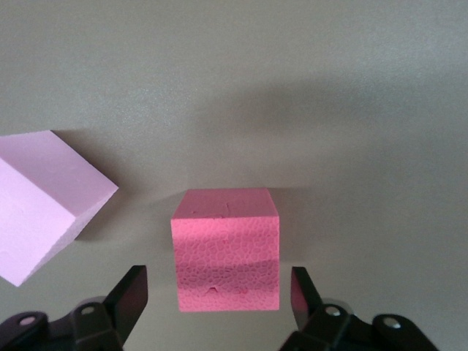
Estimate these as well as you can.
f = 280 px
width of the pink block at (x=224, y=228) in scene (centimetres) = 5.9
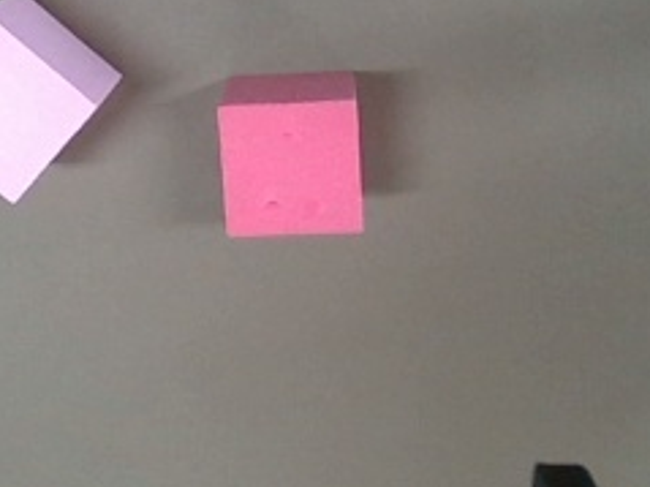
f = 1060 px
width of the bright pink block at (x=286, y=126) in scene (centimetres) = 5.8
